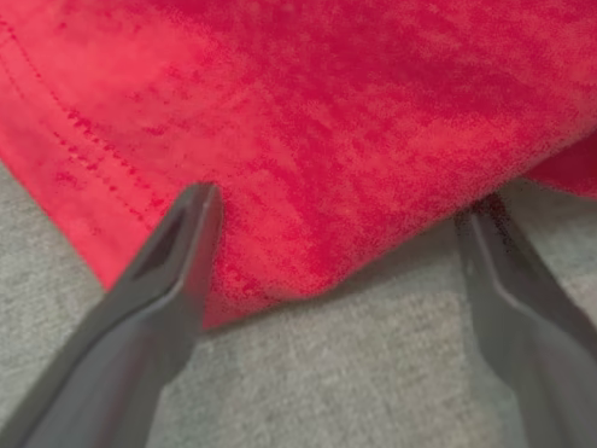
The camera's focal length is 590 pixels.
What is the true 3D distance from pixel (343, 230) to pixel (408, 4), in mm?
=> 39 mm
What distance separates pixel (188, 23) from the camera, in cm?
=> 11.4 cm
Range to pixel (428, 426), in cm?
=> 9.5 cm
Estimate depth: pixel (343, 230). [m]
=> 0.103 m
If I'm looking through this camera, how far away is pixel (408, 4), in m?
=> 0.086 m
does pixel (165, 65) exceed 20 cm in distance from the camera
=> No
